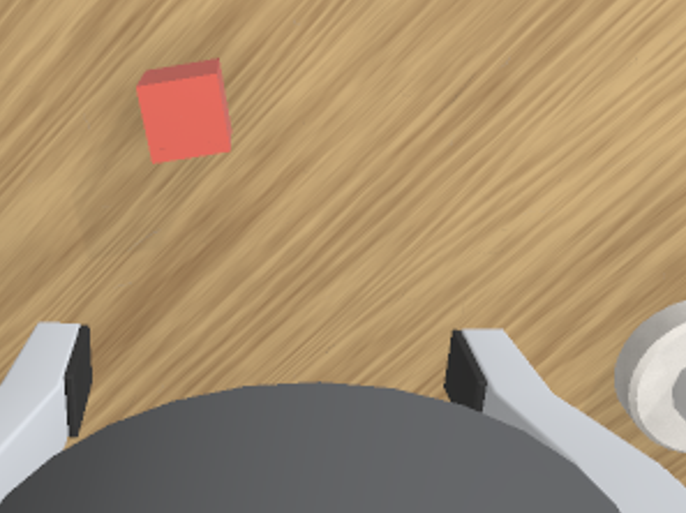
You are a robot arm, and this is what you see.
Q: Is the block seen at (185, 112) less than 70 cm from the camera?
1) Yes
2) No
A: 1) Yes
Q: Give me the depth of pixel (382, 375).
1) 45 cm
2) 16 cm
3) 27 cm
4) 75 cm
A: 1) 45 cm
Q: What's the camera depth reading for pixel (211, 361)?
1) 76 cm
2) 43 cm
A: 2) 43 cm
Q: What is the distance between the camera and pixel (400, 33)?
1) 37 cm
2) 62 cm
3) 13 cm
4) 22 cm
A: 1) 37 cm
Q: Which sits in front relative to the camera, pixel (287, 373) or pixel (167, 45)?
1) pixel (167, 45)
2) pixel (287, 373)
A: 1) pixel (167, 45)
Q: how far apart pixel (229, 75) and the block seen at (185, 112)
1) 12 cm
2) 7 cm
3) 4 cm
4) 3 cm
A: 3) 4 cm
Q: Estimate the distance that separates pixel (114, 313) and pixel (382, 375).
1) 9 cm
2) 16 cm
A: 2) 16 cm
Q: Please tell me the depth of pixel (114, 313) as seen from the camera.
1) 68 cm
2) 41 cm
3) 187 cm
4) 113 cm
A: 2) 41 cm
